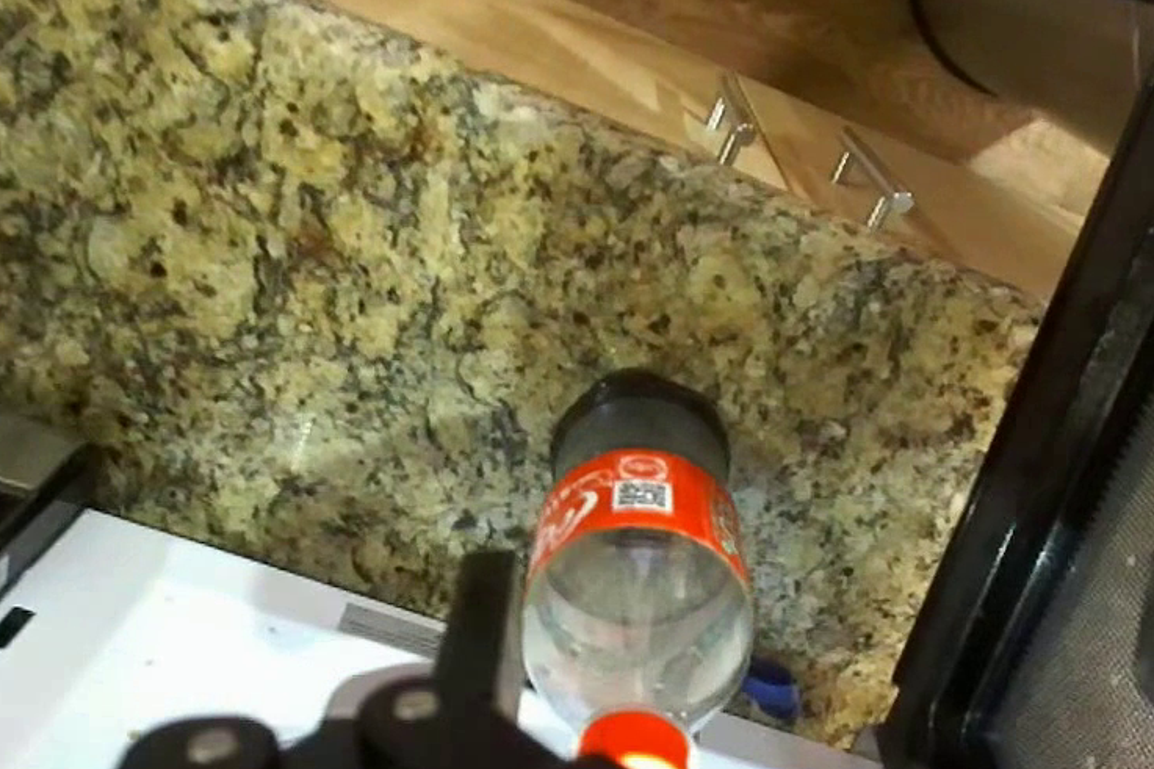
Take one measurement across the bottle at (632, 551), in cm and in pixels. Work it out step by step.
Real span ≈ 6.6 cm
Edge pixels: (533, 542), (745, 562)
Span in the image = √((745 − 533)² + (562 − 542)²) = 213 px
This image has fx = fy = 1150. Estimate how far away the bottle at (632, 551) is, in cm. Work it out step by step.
Distance from the camera = focal length × real span ÷ span in the image = 1150 × 6.6 ÷ 213 = 35.6 cm
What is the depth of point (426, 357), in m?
0.47
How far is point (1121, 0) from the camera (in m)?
0.64
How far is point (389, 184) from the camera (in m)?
0.44
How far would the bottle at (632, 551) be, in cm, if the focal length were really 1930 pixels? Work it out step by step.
Distance from the camera = focal length × real span ÷ span in the image = 1930 × 6.6 ÷ 213 = 59.8 cm
